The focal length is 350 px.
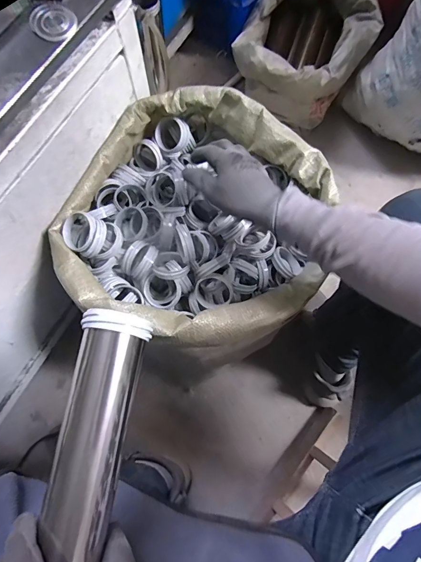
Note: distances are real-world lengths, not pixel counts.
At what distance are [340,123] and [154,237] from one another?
2.578 feet

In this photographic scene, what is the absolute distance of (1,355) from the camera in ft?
2.042

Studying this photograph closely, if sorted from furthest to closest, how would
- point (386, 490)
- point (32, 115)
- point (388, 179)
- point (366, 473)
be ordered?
point (388, 179) > point (32, 115) > point (366, 473) > point (386, 490)

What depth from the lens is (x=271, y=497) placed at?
747 mm

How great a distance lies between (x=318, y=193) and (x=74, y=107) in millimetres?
377

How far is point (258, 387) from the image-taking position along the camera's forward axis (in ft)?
2.710

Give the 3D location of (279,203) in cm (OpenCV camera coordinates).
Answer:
(8.2, -9.1, 41.6)

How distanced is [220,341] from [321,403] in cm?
41.9

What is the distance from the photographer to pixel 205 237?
0.602 meters

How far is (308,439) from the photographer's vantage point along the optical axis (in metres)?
0.774

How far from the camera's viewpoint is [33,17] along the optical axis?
42.4cm

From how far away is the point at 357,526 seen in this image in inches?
13.80

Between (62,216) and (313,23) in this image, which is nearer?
(62,216)

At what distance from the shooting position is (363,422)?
45.8 centimetres

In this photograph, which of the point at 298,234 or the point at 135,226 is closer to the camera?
the point at 298,234

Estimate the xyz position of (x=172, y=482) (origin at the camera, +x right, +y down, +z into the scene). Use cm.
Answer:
(-7.3, 38.5, 67.2)

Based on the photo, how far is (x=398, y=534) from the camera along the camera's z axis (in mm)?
298

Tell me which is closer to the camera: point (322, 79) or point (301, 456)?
point (301, 456)

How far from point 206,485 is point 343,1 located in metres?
1.249

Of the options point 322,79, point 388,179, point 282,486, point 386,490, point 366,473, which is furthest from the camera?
point 388,179

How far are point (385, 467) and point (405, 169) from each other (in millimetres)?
904

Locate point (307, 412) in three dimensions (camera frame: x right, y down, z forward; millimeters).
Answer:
(221, 298, 797)

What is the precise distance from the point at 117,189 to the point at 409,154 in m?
0.848
